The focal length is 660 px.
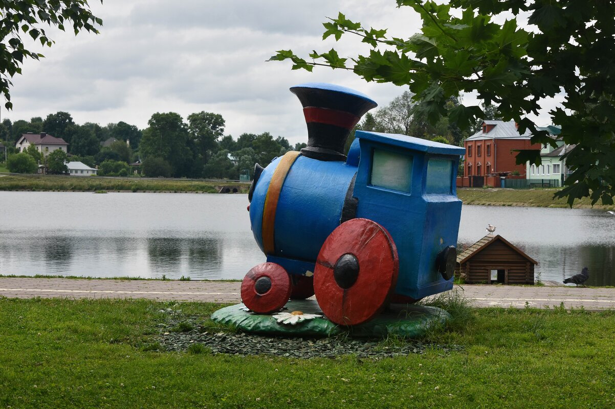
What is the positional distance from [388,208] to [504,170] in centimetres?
6653

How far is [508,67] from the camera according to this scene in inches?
146

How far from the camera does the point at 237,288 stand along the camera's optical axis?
41.5 feet

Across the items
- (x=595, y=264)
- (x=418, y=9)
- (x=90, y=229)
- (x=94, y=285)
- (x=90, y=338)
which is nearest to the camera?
(x=418, y=9)

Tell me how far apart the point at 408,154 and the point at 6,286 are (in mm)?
8196

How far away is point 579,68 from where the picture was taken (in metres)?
4.11

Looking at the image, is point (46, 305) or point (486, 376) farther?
point (46, 305)

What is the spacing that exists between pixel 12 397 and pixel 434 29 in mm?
4693

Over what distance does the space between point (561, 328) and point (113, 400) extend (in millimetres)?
5661

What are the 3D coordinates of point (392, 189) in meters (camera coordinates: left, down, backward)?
(-1.03, -0.18, -7.98)

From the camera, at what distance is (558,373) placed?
651cm

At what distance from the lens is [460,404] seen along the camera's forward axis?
5707mm

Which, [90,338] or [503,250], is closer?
[90,338]

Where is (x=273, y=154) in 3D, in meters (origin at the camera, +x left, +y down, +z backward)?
(3.48, -5.15, -68.44)

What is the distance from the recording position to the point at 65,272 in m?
19.1

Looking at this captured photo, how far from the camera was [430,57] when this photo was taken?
3832 mm

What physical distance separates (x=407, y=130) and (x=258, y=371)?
196 ft

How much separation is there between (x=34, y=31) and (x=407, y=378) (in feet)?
17.3

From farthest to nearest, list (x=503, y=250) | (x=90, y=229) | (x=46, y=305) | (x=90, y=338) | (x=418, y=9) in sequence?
(x=90, y=229) → (x=503, y=250) → (x=46, y=305) → (x=90, y=338) → (x=418, y=9)

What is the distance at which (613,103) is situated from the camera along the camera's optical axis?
13.5 feet

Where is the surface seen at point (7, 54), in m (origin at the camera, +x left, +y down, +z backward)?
(2.95, -1.48, -6.49)

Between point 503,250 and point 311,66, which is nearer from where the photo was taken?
point 311,66

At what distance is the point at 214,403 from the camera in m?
5.65
